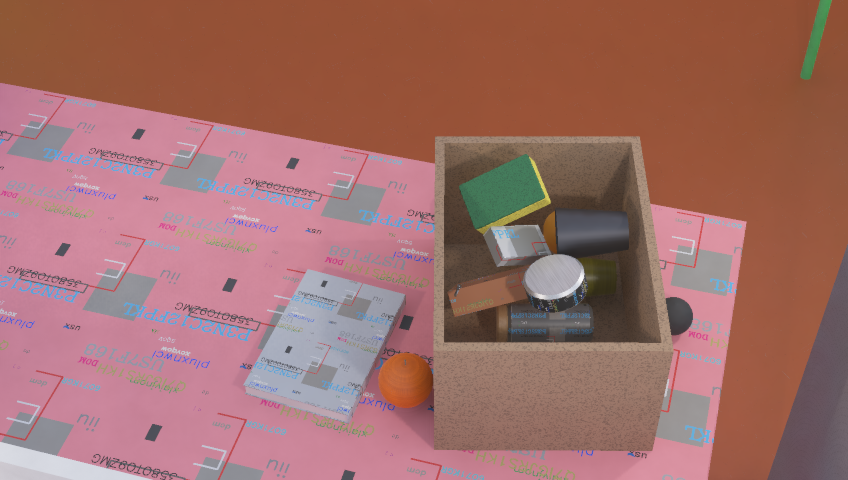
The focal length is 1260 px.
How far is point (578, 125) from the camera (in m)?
3.264
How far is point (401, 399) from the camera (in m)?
1.742
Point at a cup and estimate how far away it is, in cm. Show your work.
Position in the image: (590, 232)
Edges: (556, 233), (628, 233)
Size in the image = 628 − 556 = 72 px
Physical size ≈ 10.1 cm
Distance from the camera = focal length × physical size / size in the image = 1260 × 10.1 / 72 = 176.8 cm
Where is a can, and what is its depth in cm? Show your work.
Position in the image: (555, 283)
Edges: (526, 291), (585, 275)
Size in the image = √((585 − 526)² + (291 − 275)²) = 61 px
Physical size ≈ 8.3 cm
Distance from the camera = focal length × physical size / size in the image = 1260 × 8.3 / 61 = 171.4 cm
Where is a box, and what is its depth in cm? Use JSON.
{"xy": [516, 244], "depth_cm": 178.4}
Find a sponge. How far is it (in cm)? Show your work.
Position in the image: (504, 194)
Edges: (468, 210), (540, 177)
Size in the image = √((540 − 468)² + (210 − 177)²) = 79 px
Physical size ≈ 11.2 cm
Distance from the camera = focal length × physical size / size in the image = 1260 × 11.2 / 79 = 178.6 cm
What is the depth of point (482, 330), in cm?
187.6
